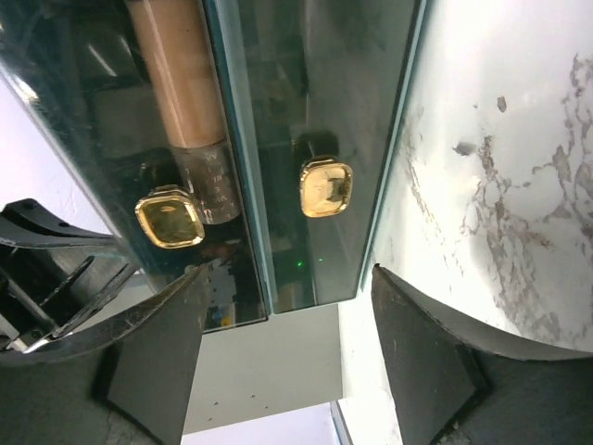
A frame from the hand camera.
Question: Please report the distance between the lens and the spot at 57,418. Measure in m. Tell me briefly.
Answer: The range from the camera to the spot at 57,418 is 0.058 m.

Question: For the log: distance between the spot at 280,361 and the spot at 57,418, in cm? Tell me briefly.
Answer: The spot at 57,418 lies at a distance from the spot at 280,361 of about 46.5 cm.

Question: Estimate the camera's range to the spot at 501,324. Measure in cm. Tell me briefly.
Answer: The z-distance from the camera to the spot at 501,324 is 13.3 cm.

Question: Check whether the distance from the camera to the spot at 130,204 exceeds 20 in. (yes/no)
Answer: No.

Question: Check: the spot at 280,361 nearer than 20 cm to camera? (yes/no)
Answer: No.

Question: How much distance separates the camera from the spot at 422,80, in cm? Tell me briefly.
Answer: Along the camera's viewing axis, the spot at 422,80 is 15.9 cm out.

